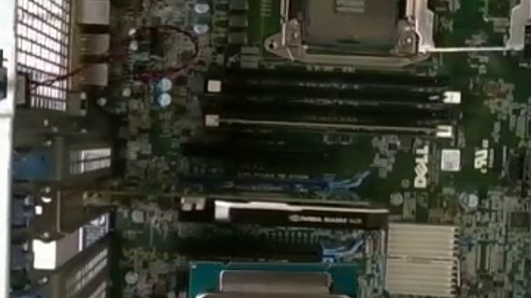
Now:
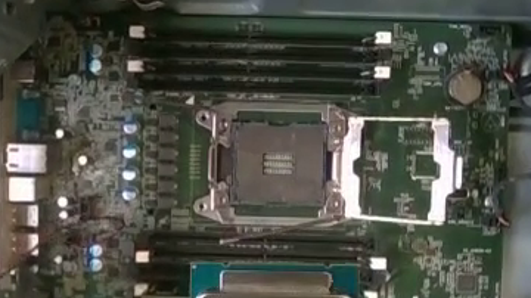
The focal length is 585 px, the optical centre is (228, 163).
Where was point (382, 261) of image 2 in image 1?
[457, 96]
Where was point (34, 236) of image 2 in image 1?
[104, 67]
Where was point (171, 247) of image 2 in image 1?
[240, 85]
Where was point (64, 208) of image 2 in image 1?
[134, 40]
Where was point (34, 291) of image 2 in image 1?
[102, 121]
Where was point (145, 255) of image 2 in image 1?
[217, 85]
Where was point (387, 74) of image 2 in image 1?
out of view
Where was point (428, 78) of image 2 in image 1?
out of view
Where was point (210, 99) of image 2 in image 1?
out of view
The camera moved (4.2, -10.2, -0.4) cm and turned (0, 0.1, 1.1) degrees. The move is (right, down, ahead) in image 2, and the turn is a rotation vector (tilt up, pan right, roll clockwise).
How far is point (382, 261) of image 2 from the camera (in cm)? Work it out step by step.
Same point in image 1: (457, 96)
Lens distortion: small
With the camera's turn undone = (457, 96) rotated by (0, -0.1, -1.1) degrees = (454, 92)
Disparity in y = 92 - 261 = -169 px
Pixels from centre = 92 - 163 = -71 px
Depth = (focal length * move down - pixels from centre * move ahead) / disparity = (585 * (-10.2) - (-71) * (-0.4)) / (-169) = (-5967 - 28.4) / (-169) = -5995.4 / (-169) = 35.5 cm
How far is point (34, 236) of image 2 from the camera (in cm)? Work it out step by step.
Same point in image 1: (104, 67)
Lens distortion: small
With the camera's turn undone = (104, 67) rotated by (0, -0.1, -1.1) degrees = (101, 69)
Disparity in y = 69 - 236 = -167 px
Pixels from centre = 69 - 163 = -94 px
Depth = (focal length * move down - pixels from centre * move ahead) / disparity = (585 * (-10.2) - (-94) * (-0.4)) / (-167) = (-5967 - 37.6) / (-167) = -6004.6 / (-167) = 36.0 cm
